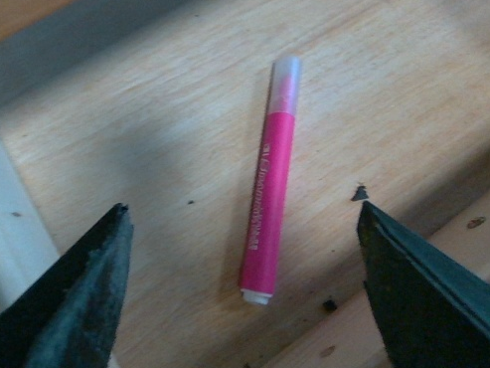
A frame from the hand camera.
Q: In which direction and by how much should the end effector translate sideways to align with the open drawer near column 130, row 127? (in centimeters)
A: Left by 5 centimeters
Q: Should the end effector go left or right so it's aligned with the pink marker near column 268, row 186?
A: Right
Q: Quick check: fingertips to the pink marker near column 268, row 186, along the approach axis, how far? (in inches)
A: About 3 inches
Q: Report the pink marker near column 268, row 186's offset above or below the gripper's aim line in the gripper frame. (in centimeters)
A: Down by 6 centimeters
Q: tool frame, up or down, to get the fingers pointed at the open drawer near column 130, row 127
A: Down
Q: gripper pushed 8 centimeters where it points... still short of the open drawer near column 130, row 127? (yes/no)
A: Yes
